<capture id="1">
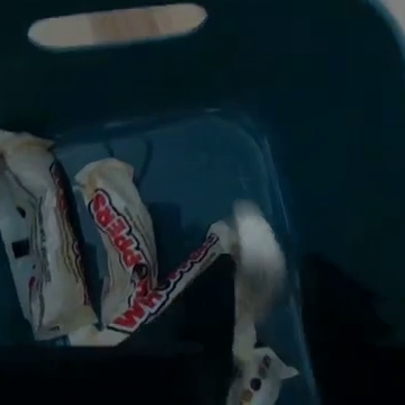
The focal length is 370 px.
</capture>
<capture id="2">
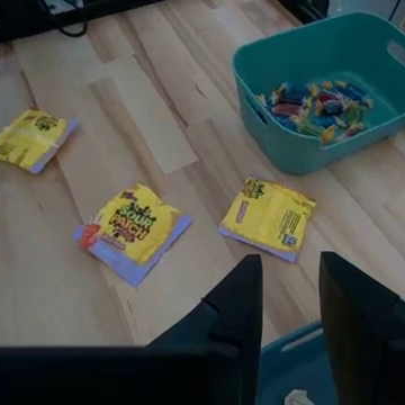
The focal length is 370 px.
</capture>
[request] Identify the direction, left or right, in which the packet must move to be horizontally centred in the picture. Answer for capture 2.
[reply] left
